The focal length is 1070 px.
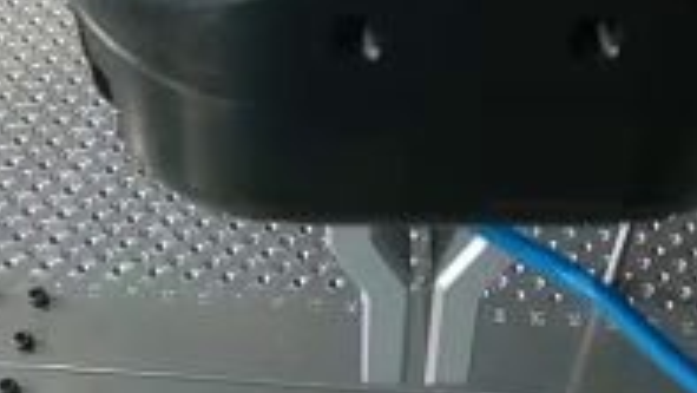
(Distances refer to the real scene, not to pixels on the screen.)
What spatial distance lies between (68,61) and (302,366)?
0.296 m

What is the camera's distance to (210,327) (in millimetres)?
561

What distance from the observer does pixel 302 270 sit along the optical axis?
0.592m

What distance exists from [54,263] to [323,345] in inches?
6.24

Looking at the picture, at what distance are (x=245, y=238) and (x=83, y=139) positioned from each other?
0.132 m

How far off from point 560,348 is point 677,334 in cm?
6.4

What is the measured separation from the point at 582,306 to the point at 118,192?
274 millimetres

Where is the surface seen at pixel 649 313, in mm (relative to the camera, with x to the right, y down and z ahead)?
(162, 63, 578)

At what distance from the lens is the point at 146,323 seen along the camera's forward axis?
0.562 meters

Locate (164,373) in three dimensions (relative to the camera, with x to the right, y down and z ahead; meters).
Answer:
(-0.093, 0.089, 0.538)

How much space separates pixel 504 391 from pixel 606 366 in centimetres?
5.7

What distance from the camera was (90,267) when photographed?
59.0 cm

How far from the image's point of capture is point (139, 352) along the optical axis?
0.548m

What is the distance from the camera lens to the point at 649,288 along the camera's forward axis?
0.591 m

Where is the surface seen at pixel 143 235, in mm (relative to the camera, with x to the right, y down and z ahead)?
(-116, 22, 609)

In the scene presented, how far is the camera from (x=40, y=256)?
0.594m

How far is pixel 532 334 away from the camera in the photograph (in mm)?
565

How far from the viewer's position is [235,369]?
54.2 centimetres
